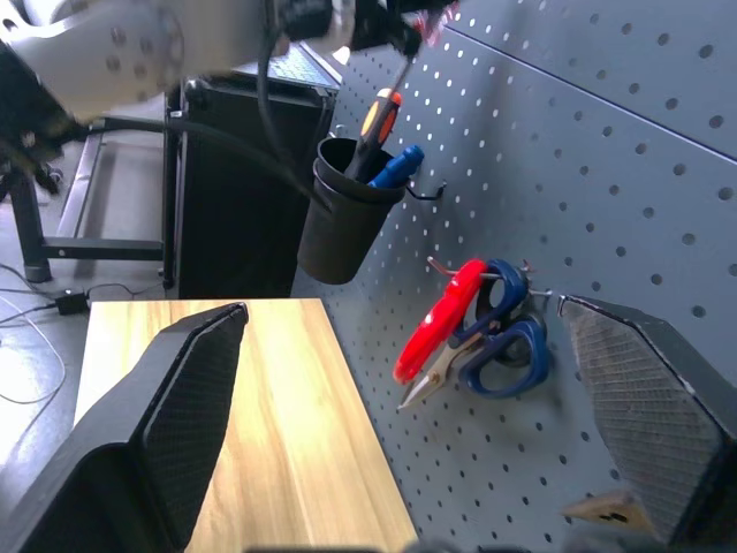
**Is the spot at pixel (316,355) further back in the scene than the orange-handled screwdriver at pixel (380,116)?**
yes

**Between the spot at pixel (313,393) and the spot at pixel (187,174), how much farther out is the latter (m)?**
Approximately 0.184 m.

**For this image, determine the depth of the spot at pixel (76,129). In m, please.**
Roughly 0.230 m.

**distance camera the spot at pixel (442,407)
In m, please.**
It's roughly 0.385 m from the lens.

**How far would I have to move to get from the spot at pixel (442,407) to the orange-handled screwdriver at pixel (380,116) in a straight line (m)?**
The distance is about 0.243 m.

**Give the depth of the spot at pixel (455,61) relative to the camera. In m, please.**
Roughly 0.372 m.

**Is it more than 0.2 m from the camera to the spot at pixel (501,174)?**
yes

**Find the real distance, not the image one, between the spot at pixel (76,129) and the spot at pixel (501,174). In m, please.**
I get 0.261 m.

